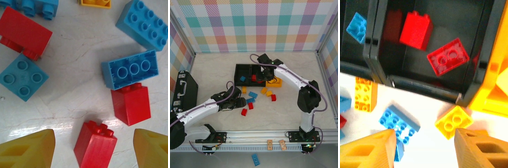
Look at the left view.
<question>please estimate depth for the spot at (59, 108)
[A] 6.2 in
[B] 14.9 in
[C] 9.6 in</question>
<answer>[A]</answer>
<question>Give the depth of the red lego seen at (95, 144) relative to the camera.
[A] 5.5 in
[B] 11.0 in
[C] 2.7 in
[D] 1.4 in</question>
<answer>[A]</answer>
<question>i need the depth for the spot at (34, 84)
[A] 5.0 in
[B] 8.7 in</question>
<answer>[A]</answer>
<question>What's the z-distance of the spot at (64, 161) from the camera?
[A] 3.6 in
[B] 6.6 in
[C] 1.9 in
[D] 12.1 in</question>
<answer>[B]</answer>
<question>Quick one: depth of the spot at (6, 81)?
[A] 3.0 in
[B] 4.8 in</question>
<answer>[B]</answer>
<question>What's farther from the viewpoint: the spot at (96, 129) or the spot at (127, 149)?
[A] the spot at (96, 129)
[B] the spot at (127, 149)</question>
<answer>[B]</answer>
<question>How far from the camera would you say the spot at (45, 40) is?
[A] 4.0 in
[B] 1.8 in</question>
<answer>[A]</answer>
